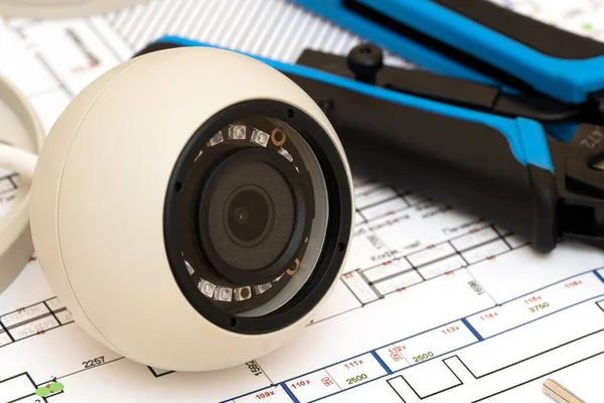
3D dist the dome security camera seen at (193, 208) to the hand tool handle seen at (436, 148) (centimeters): 9.6
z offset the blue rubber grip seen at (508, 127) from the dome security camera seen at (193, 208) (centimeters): 7.2
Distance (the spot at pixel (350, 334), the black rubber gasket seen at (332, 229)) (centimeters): 3.6
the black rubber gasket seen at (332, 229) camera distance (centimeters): 35.3
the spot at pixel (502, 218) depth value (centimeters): 39.8
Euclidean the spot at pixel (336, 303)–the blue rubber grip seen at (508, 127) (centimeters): 6.9
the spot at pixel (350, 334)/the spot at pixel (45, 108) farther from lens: spot at pixel (45, 108)
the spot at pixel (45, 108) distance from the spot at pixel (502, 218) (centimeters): 14.3
